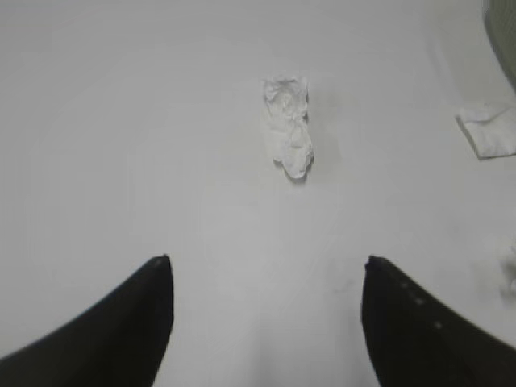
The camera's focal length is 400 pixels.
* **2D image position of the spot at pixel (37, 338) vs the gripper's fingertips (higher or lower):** lower
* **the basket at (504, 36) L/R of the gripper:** right
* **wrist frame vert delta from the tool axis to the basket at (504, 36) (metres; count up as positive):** +0.064
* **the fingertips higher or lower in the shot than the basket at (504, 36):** lower
